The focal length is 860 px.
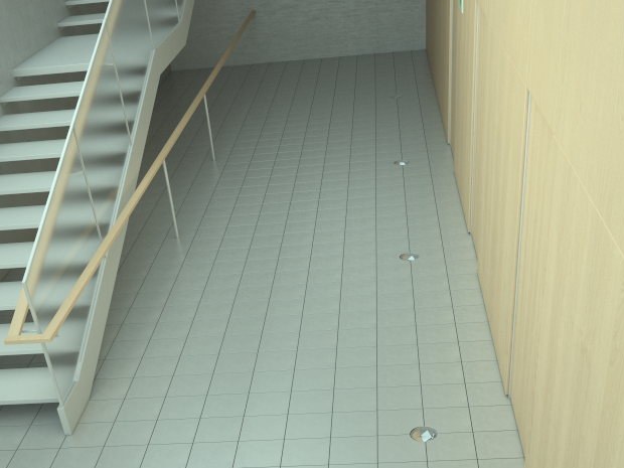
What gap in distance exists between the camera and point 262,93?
1538 centimetres

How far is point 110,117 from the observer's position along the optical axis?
8.08 metres

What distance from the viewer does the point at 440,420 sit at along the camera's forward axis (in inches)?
231

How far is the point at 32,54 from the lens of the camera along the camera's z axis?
1070 cm

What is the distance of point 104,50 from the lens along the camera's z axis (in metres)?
8.13

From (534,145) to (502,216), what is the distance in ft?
3.90

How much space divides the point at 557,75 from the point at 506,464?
229 centimetres

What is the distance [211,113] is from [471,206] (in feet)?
21.6

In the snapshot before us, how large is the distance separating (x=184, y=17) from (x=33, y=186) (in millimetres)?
3946

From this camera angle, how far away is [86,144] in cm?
733

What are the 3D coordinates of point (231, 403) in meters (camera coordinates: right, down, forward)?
(-0.60, 1.21, 6.32)

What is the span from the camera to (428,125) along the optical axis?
41.7ft

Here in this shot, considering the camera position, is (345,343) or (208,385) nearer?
(208,385)

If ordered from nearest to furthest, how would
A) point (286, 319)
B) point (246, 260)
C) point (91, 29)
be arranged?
point (286, 319) → point (246, 260) → point (91, 29)

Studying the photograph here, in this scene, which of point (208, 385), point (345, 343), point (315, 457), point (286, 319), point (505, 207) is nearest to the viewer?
point (315, 457)

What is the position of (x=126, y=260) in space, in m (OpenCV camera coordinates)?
(-1.91, 0.27, 9.15)

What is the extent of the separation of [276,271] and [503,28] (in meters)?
3.16

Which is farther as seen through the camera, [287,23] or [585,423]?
[287,23]

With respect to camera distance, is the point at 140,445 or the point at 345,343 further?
the point at 345,343

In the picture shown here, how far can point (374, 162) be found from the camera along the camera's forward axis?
1141 centimetres

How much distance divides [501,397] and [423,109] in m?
7.96

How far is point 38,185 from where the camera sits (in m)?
8.37

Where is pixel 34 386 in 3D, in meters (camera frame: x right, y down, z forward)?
(-2.10, 1.11, 6.45)
